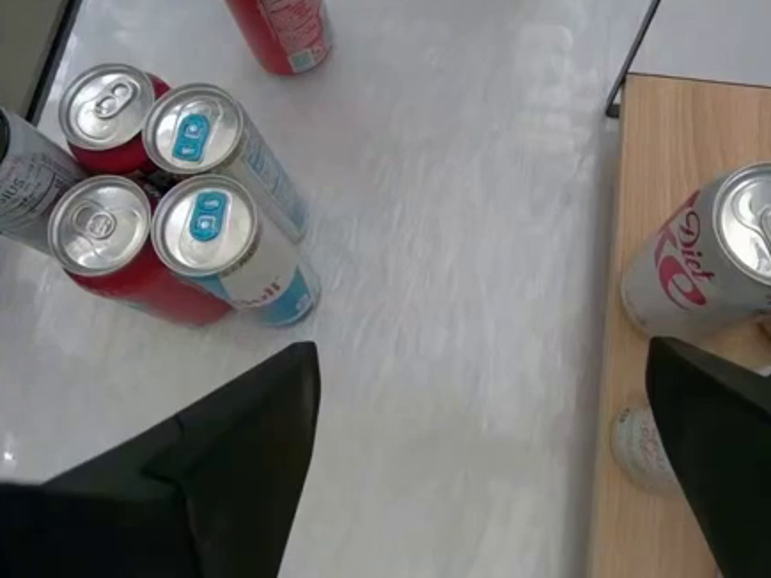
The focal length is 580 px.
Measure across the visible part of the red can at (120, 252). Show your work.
Actual size ~ 9.6 cm
Edge pixels: (72, 188), (171, 320)
Apparent size = sqrt((171 - 72)**2 + (320 - 188)**2) = 165 px
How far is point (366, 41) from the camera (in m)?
0.46
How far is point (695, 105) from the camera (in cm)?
37.5
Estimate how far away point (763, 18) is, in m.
0.45
